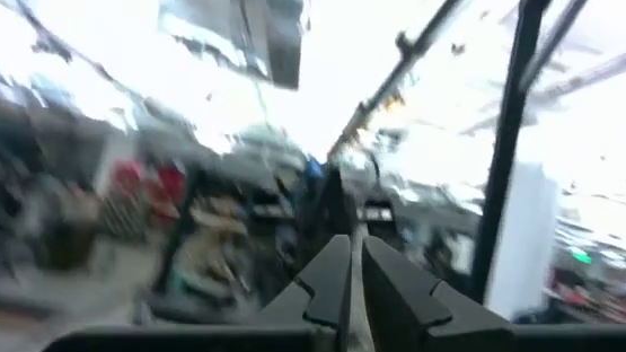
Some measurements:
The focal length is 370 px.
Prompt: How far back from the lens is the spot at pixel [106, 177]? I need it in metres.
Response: 3.69 metres

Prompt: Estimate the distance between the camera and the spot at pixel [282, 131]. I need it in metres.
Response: 4.32 metres

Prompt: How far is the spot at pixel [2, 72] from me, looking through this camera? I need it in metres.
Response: 3.47 metres

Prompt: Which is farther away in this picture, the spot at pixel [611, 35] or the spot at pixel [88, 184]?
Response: the spot at pixel [88, 184]

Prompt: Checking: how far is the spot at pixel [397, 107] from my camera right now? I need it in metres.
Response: 3.73 metres

